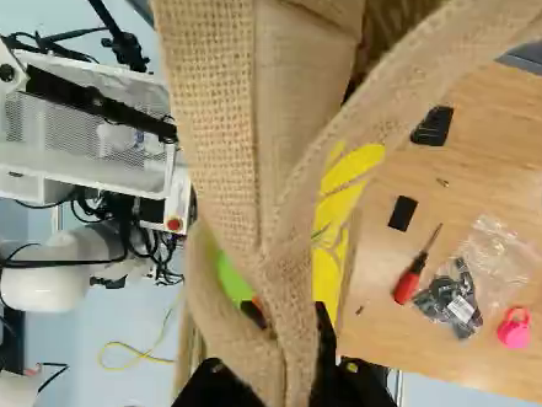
(1) Is it the spot at (204, 379) or the spot at (440, 204) that's closer to the camera?
Solution: the spot at (204, 379)
(2) Straight-line distance, the spot at (440, 204) to the spot at (204, 379)?
Solution: around 53.9 centimeters
(3) please estimate depth for the spot at (7, 342)
Solution: around 131.9 centimeters
(4) Please determine whether the spot at (468, 400) is closer to the camera than the spot at (541, 193). Answer yes or no.
Solution: no
(5) If I'm looking through this camera, how far away is the spot at (492, 321)?
Solution: around 53.7 centimeters
